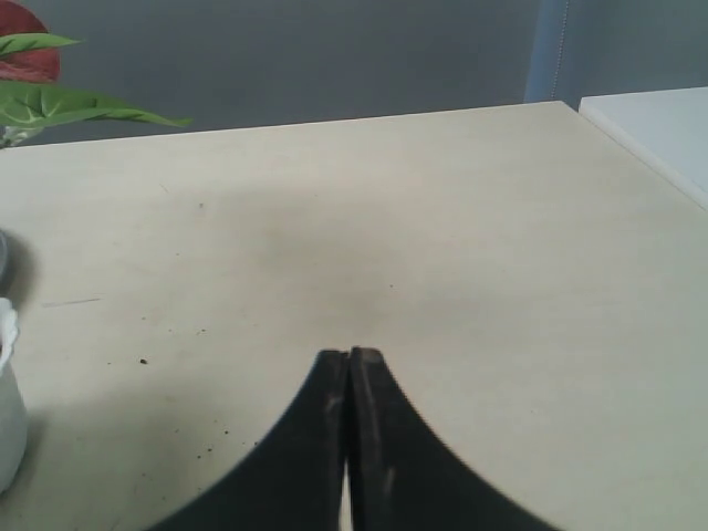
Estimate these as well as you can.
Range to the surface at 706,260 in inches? 16.3 inches
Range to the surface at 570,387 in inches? 12.8 inches
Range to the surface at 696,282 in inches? 15.5 inches
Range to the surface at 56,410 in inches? 12.7 inches
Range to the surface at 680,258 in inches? 16.4 inches
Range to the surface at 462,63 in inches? 38.7 inches
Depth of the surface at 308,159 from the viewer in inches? 22.5 inches
